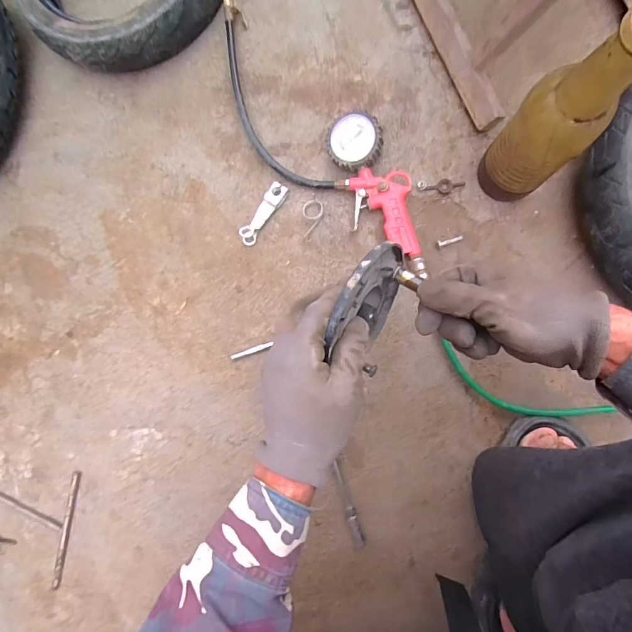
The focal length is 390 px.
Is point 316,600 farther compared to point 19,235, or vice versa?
point 19,235

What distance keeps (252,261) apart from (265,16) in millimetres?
350

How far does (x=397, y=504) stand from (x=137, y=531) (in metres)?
0.394

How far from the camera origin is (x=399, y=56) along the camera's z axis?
1.708 ft

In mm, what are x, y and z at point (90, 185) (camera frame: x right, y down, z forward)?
(-344, -200, 595)

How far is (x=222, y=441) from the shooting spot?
1.845 ft

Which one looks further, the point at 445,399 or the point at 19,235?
the point at 19,235

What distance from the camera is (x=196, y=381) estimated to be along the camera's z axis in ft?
1.864

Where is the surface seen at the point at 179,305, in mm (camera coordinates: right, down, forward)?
(-197, -16, 567)

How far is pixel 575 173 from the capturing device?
0.501 meters

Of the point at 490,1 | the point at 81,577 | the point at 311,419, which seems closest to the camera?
the point at 311,419

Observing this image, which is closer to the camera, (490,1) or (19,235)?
(490,1)

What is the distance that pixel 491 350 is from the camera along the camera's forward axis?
0.325m

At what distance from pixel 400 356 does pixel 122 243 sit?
0.444 meters

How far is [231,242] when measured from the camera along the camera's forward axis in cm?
55.9

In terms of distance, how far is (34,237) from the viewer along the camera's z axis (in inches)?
24.35

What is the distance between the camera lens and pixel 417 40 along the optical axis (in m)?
0.514

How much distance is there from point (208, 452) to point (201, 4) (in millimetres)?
621

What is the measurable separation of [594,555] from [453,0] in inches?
24.48

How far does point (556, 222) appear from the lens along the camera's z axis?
508mm

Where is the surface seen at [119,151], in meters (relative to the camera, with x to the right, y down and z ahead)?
(-0.296, -0.248, 0.587)

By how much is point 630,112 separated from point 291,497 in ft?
1.723

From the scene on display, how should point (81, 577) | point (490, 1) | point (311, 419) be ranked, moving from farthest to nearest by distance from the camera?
1. point (81, 577)
2. point (490, 1)
3. point (311, 419)
